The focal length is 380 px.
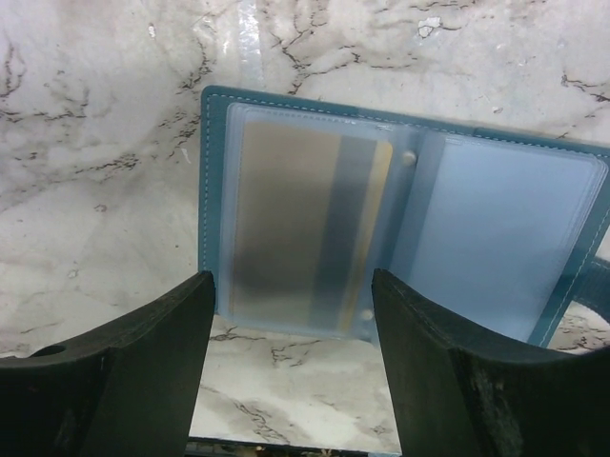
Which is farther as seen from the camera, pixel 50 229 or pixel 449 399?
pixel 50 229

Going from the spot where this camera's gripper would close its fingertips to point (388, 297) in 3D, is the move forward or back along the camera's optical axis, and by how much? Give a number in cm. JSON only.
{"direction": "back", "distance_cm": 2.8}

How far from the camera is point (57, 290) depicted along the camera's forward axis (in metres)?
0.193

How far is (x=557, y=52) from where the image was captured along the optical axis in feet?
0.405

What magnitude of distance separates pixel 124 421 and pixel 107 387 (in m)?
0.012

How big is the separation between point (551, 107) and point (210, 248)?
0.469 feet

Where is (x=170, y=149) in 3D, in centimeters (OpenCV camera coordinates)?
(-5.7, -3.4, 15.4)

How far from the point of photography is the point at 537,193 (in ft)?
0.443

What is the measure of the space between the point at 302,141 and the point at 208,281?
2.43 inches

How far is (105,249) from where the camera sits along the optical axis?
0.587 feet

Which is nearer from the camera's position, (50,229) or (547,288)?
(547,288)

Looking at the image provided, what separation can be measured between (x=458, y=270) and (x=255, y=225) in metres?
0.083

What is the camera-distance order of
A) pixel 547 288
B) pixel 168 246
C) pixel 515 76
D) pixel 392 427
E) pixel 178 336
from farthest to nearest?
pixel 392 427, pixel 168 246, pixel 547 288, pixel 515 76, pixel 178 336

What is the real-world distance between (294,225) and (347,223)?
0.021 meters

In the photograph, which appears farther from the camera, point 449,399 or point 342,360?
point 342,360

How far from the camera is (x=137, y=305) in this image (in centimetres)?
19.0

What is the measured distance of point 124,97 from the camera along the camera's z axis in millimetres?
148

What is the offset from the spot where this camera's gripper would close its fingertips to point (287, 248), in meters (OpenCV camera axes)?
(-0.002, -0.013, 0.003)

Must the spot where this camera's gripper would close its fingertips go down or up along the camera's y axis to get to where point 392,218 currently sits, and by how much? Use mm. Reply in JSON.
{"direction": "up", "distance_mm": 24}

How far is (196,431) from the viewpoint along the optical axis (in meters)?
0.225

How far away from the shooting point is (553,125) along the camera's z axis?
0.434 ft

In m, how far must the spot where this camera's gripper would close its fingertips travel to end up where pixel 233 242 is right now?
0.029

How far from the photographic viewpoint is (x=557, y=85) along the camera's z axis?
127mm

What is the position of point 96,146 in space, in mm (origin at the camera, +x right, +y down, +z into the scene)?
(-90, -36, 158)

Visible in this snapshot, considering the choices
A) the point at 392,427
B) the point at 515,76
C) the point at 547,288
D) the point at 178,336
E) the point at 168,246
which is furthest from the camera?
the point at 392,427

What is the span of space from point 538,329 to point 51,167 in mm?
224

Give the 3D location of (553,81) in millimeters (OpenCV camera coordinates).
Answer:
(84, -51, 127)
